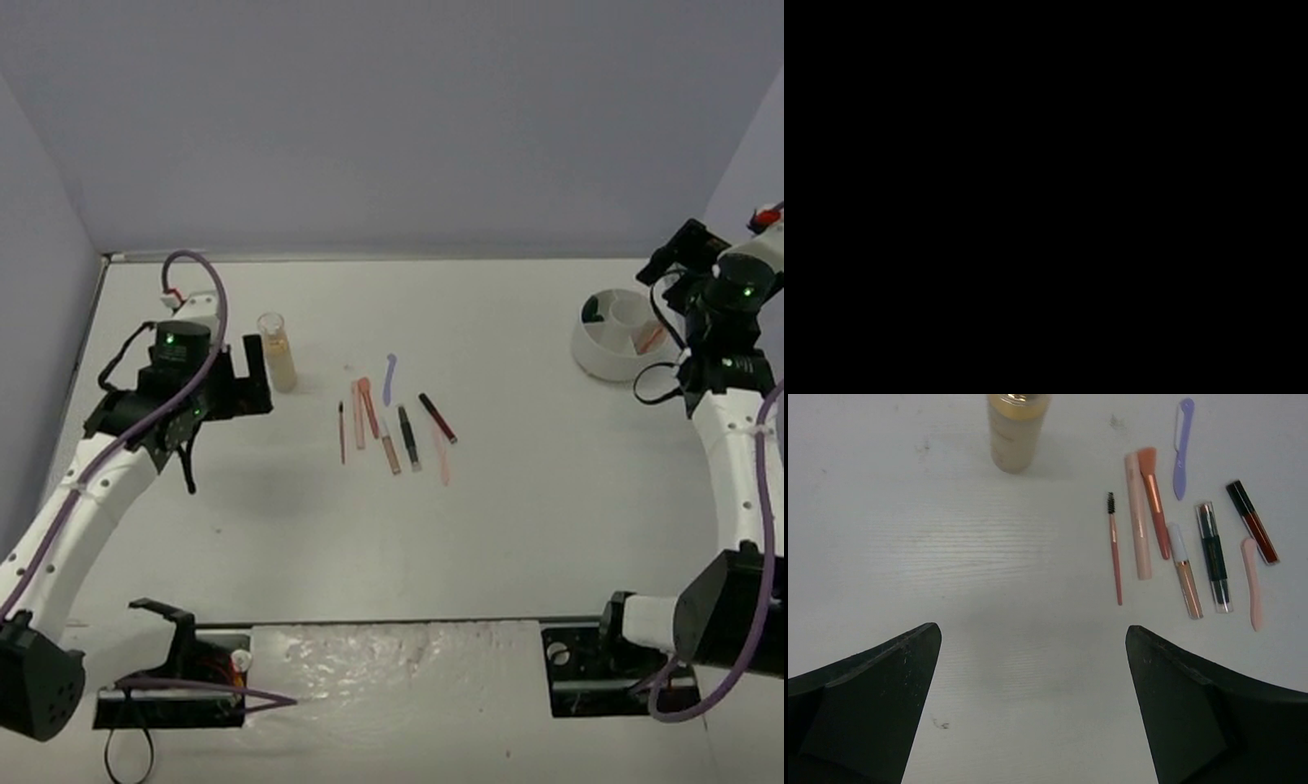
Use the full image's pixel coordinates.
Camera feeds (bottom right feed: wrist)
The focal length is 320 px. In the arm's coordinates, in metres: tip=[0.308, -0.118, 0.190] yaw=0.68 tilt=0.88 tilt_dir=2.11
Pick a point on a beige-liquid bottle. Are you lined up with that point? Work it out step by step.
Beige-liquid bottle: pixel (1017, 431)
Spot straight below the gripper: (1009, 608)
Gap right in the picture ≈ -0.002 m
Gap up in the picture ≈ 0.129 m
Picture right, in the arm's axes = (cos(yaw), sin(yaw)) = (cos(0.68), sin(0.68)) = (0.778, 0.629)
Picture up, in the arm's axes = (-sin(yaw), cos(yaw)) = (-0.629, 0.778)
Move = gap right × picture right + gap up × picture up = -0.002 × (0.778, 0.629) + 0.129 × (-0.629, 0.778) = (-0.083, 0.099) m
Target = tip + move = (0.308, -0.118) + (-0.083, 0.099) = (0.225, -0.019) m
Distance to move = √((-0.083)² + 0.099²) = 0.129 m
Lined up (within 0.02 m)? 0.129 ≥ 0.02, so no
